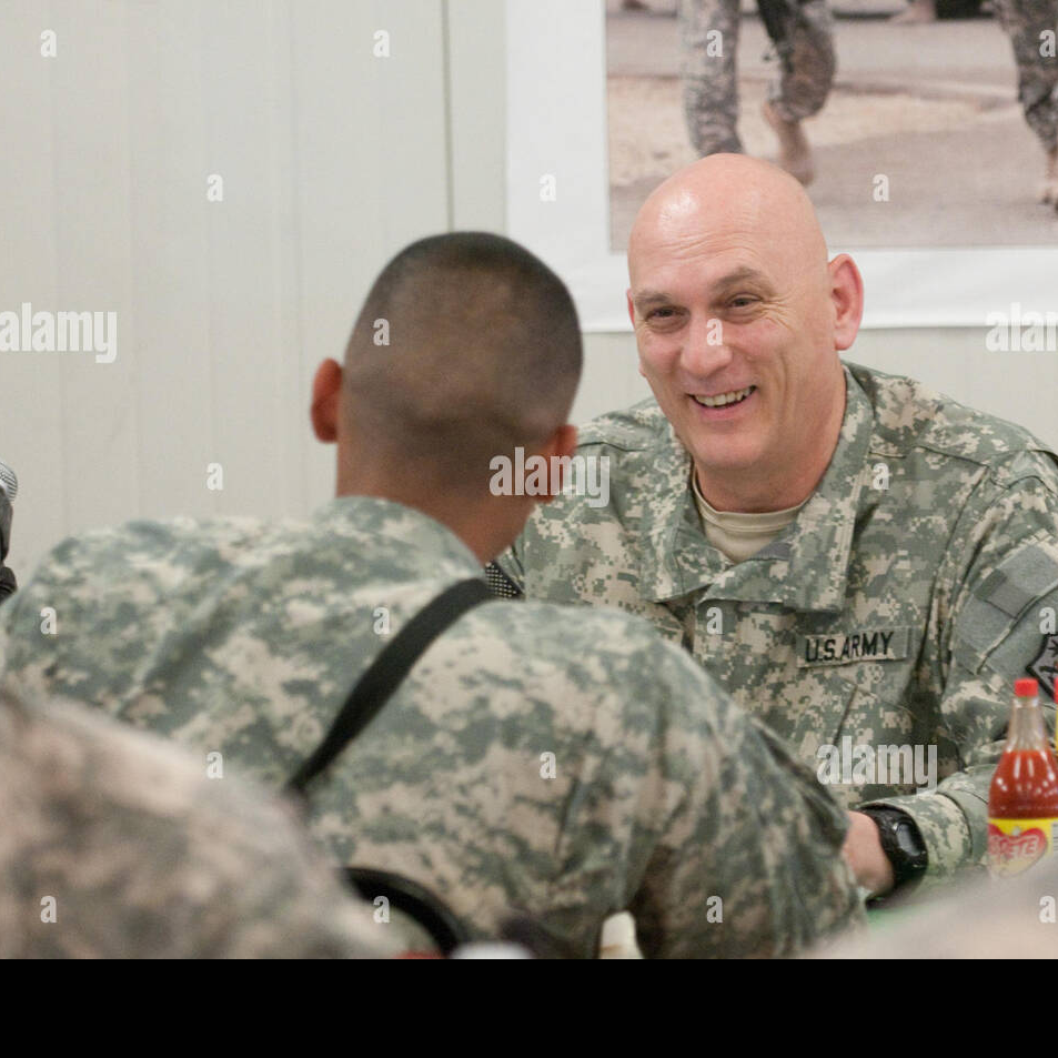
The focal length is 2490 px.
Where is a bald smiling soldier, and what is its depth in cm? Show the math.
Pixel: (822, 524)
Opposite edges: (642, 207), (983, 854)
Size in the image = √((983 − 642)² + (854 − 207)²) = 731 px
Physical size ≈ 58.9 cm
Depth = focal length × physical size ÷ size in the image = 2490 × 58.9 ÷ 731 = 200.6 cm
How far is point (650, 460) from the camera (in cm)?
214.3
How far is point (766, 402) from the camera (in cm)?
203.7
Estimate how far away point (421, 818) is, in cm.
138.5
